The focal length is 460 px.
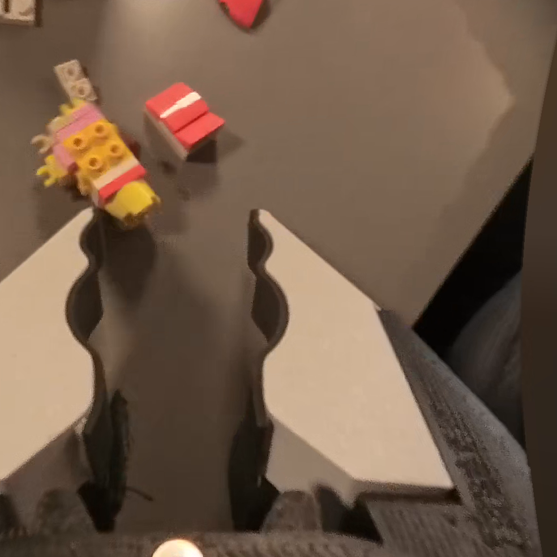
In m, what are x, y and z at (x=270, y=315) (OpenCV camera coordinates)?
(-0.003, 0.008, 0.107)

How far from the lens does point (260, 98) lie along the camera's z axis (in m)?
0.178

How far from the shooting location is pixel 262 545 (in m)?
0.055

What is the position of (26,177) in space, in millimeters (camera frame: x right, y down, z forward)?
(-84, -34, 138)

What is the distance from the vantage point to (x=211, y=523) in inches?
5.58

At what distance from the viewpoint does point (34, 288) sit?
90 mm

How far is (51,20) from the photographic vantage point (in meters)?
0.152

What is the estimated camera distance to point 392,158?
0.196 metres

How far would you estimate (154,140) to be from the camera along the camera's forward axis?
158 mm

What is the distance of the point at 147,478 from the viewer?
0.448 ft

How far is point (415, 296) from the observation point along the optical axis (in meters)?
0.186

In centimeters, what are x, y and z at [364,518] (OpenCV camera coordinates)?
(1.1, 3.2, 6.7)

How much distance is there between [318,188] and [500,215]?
90mm
